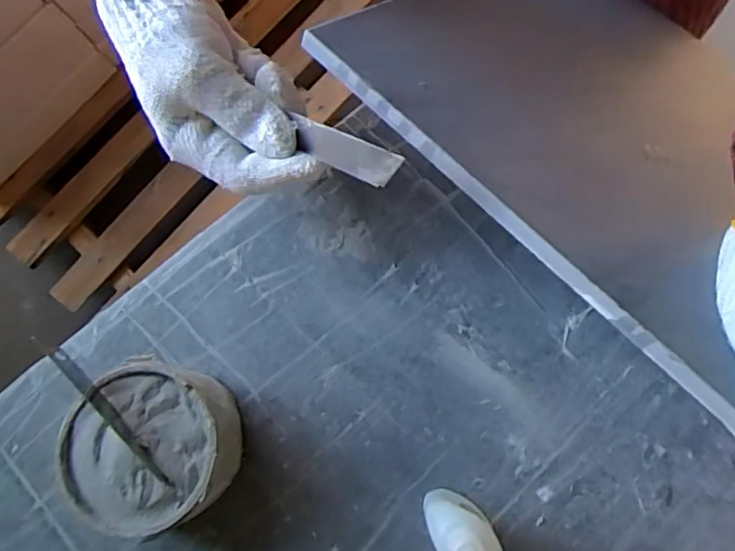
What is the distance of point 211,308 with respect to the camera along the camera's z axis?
14.17 inches

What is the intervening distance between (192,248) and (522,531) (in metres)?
0.26

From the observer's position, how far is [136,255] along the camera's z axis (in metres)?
1.00

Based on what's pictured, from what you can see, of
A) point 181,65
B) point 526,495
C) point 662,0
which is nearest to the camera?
point 181,65

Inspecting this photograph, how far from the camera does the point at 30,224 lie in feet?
3.46

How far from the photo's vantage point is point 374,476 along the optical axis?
328 millimetres

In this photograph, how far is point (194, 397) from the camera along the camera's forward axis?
1.011 ft

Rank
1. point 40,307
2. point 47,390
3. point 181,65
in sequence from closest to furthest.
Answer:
point 181,65
point 47,390
point 40,307

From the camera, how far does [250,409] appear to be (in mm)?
345

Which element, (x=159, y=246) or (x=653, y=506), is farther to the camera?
(x=159, y=246)

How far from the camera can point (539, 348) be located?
1.088 ft

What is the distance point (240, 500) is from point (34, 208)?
3.088 feet

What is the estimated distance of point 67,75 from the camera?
102.0 cm

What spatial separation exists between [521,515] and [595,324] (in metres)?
0.11

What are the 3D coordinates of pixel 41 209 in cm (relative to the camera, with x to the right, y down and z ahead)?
(-58.4, -12.0, 106.1)

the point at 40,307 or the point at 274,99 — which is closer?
the point at 274,99

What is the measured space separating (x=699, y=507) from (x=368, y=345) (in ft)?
0.65

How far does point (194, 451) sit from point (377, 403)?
0.10 m

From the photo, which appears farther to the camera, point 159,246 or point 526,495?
point 159,246

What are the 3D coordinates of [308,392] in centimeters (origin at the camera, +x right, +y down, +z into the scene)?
(-3.4, 6.8, 34.3)

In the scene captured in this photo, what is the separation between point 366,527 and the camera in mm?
324

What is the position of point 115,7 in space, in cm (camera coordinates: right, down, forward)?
(-12.7, -13.6, 29.4)

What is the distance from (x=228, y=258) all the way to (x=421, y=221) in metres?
0.12
